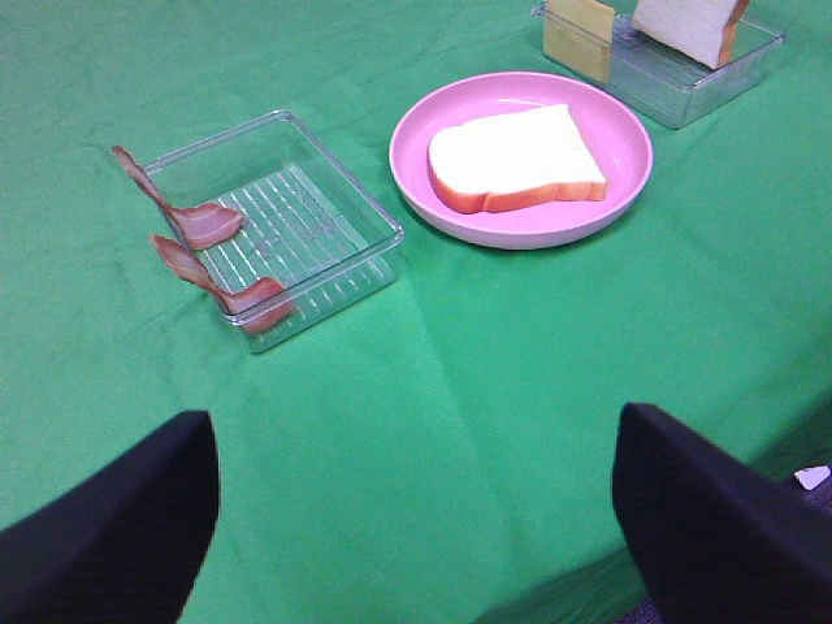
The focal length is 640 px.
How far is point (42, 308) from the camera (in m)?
0.483
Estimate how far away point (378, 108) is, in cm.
62.4
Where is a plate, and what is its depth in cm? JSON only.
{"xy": [616, 137], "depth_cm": 54.6}
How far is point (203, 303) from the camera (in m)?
0.475
